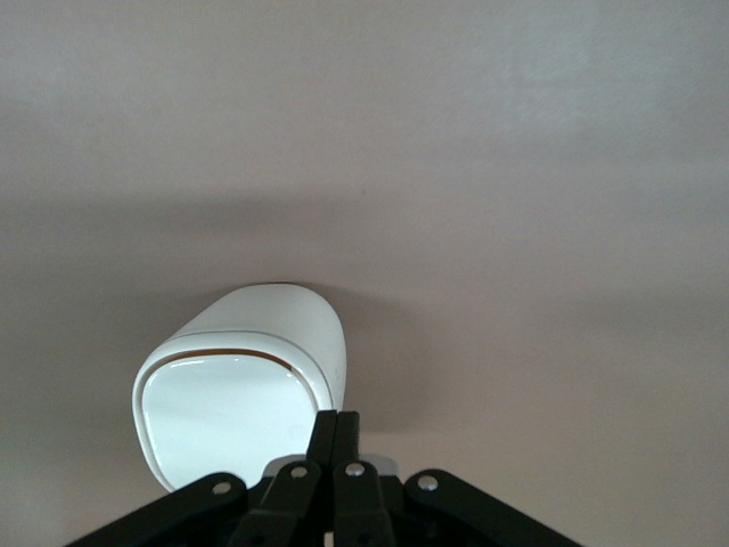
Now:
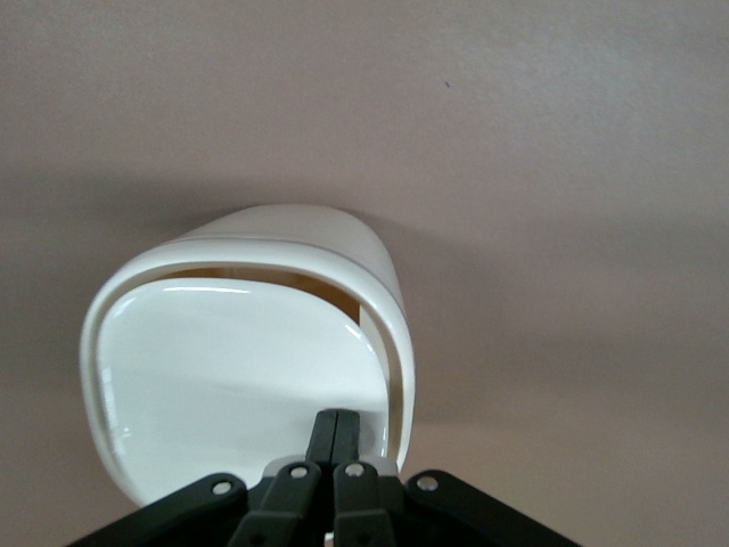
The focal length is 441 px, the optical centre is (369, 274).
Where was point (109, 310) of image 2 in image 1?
[147, 379]
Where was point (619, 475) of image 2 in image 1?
[542, 465]
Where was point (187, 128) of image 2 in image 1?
[190, 237]
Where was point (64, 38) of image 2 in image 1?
[105, 187]
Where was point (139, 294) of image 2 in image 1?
[164, 368]
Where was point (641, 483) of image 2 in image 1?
[561, 470]
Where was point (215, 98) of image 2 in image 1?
[207, 216]
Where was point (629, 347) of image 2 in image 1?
[530, 365]
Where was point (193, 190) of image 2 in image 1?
[197, 278]
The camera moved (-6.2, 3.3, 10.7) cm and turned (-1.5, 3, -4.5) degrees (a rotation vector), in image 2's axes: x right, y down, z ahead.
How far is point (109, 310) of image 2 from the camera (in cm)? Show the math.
In image 1: (147, 379)
Lens distortion: small
With the camera's turn undone = (147, 379) rotated by (1.5, -3, 4.5) degrees = (111, 351)
Shift in y = 351 - 310 = 41 px
Pixels from centre = 351 - 274 = 77 px
Depth = (focal length · move down - pixels from centre · move ahead) / shift = (441 · 3.3 - 77 · 10.7) / 41 = (1455.3 - 823.9) / 41 = 631.4 / 41 = 15.4 cm
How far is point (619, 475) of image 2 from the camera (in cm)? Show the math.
In image 1: (542, 465)
Lens distortion: small
With the camera's turn undone = (542, 465) rotated by (1.5, -3, 4.5) degrees = (500, 460)
Shift in x = 500 - 619 = -119 px
Pixels from centre = 500 - 369 = 131 px
Depth = (focal length · move right - pixels from centre · move ahead) / shift = (441 · (-6.2) - 131 · 10.7) / (-119) = (-2734.2 - 1401.7) / (-119) = -4135.9 / (-119) = 34.8 cm
